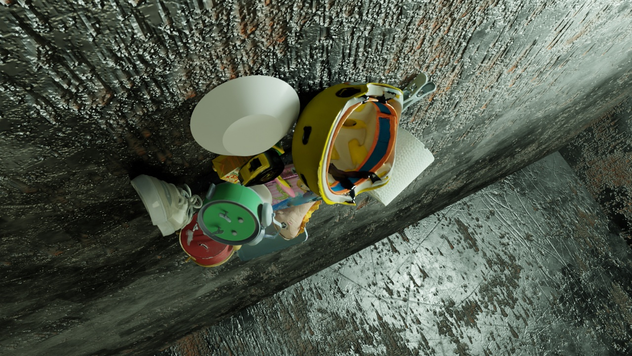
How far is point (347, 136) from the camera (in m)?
0.72
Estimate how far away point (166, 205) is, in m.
0.76
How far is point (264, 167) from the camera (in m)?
0.79
